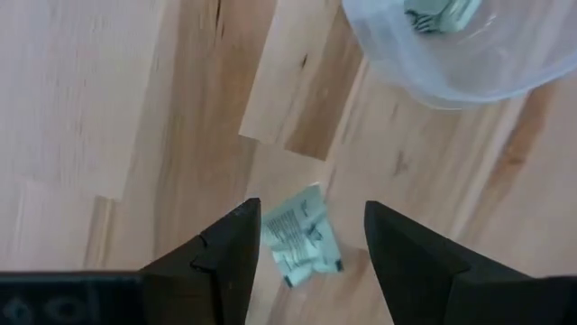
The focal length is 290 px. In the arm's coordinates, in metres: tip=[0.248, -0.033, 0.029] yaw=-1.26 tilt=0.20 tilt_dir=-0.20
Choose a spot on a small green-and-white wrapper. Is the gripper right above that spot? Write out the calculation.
Small green-and-white wrapper: pixel (297, 235)
Going straight down, the gripper lands at: (302, 187)
Error right in the image ≈ -0.002 m
Error up in the image ≈ -0.027 m
Image right, in the arm's axes = (cos(yaw), sin(yaw)) = (cos(-1.26), sin(-1.26)) = (0.306, -0.952)
Image up, in the arm's axes = (-sin(yaw), cos(yaw)) = (0.952, 0.306)
Move = error right × image right + error up × image up = -0.002 × (0.306, -0.952) + (-0.027) × (0.952, 0.306) = (-0.026, -0.006) m
New position = tip + move = (0.248, -0.033) + (-0.026, -0.006) = (0.222, -0.039) m
Length of the move = √((-0.026)² + (-0.006)²) = 0.027 m
Lined up (within 0.02 m)? 0.027 ≥ 0.02, so no
